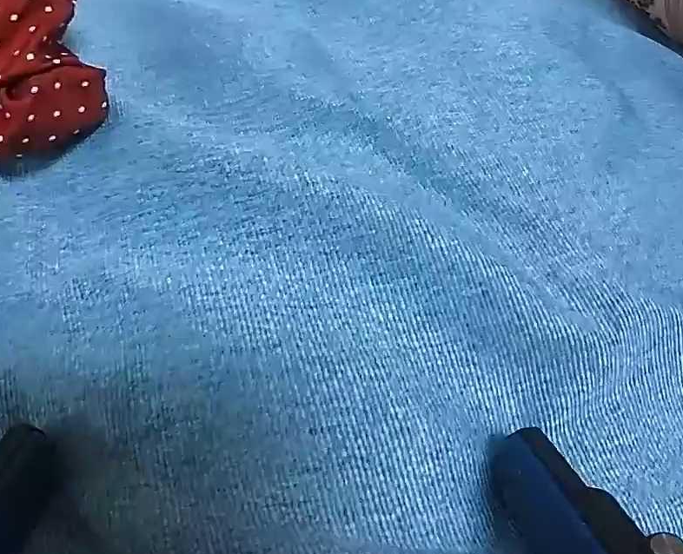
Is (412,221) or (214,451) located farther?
(412,221)

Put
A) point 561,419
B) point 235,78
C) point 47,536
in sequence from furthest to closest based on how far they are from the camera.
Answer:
point 235,78 > point 561,419 > point 47,536

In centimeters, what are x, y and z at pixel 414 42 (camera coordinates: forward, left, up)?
(18.9, -3.0, 8.9)

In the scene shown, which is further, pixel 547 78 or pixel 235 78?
pixel 547 78

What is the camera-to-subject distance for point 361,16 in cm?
19.7

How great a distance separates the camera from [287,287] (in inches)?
4.81

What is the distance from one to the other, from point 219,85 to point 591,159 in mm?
125

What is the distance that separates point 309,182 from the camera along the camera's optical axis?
0.141 m

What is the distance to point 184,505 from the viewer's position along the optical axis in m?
0.092

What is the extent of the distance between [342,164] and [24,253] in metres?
0.089

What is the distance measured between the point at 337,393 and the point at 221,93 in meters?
0.104

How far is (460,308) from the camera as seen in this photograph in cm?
12.3

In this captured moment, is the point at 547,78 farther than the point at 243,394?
Yes

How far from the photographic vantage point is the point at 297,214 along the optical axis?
135mm

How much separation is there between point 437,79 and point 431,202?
0.061 metres

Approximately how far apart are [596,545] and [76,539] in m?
0.092

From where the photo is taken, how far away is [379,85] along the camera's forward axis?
17.0cm

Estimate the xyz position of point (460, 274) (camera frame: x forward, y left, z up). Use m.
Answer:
(0.129, -0.029, 0.001)

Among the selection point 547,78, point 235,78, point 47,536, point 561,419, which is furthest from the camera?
point 547,78

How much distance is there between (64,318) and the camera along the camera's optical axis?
0.111 meters

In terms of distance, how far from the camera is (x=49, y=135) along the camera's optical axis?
0.128m

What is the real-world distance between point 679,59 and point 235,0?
8.55 inches

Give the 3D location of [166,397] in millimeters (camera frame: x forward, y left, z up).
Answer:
(104, 36, -25)
